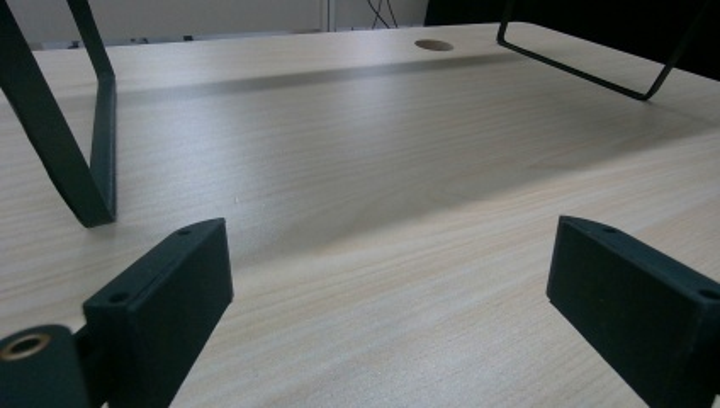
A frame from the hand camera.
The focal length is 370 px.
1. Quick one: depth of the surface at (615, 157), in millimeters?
Approximately 312 mm
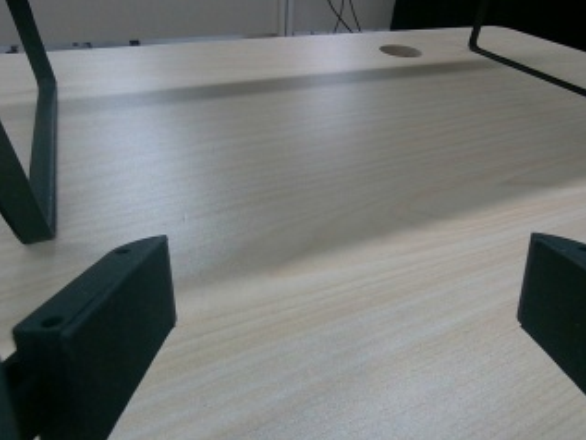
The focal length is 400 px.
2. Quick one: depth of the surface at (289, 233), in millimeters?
Approximately 229 mm
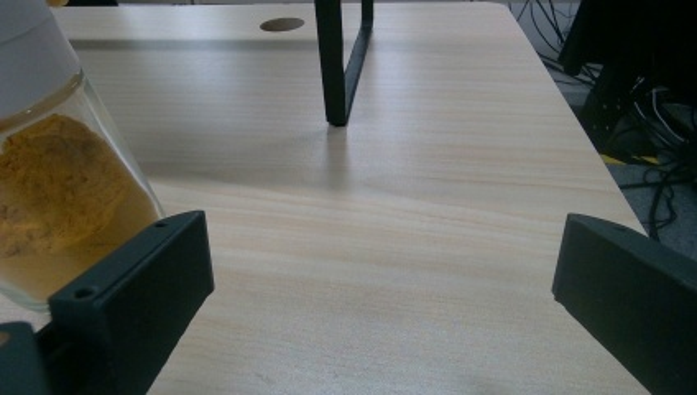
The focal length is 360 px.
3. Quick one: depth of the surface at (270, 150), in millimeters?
Approximately 229 mm
